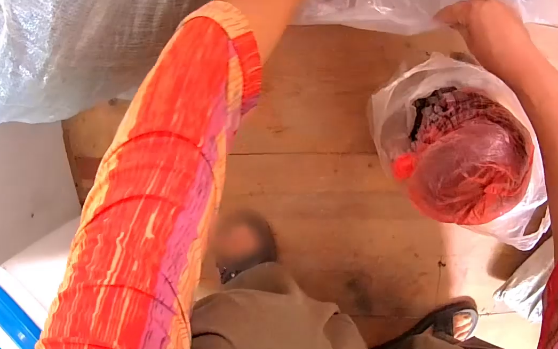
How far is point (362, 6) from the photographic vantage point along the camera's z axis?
1.096 ft

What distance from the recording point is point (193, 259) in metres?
0.18

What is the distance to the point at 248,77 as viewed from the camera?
22.7 centimetres

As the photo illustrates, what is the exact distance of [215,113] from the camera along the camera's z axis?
0.20 metres

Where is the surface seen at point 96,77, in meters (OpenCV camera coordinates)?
(-0.179, -0.095, 0.274)

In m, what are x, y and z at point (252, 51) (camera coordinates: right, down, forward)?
(-0.020, -0.087, 0.220)

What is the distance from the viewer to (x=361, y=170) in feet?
1.60

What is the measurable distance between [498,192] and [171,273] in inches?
11.28

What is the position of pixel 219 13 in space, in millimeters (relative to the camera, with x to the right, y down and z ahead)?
(-43, -111, 206)

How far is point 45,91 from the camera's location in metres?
0.23

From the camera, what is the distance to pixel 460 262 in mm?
486

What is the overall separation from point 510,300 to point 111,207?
576 millimetres

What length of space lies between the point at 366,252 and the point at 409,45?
33.7 centimetres

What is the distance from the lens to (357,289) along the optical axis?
553mm

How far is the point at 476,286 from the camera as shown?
49.4 centimetres

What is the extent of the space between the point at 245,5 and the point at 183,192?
0.18 metres
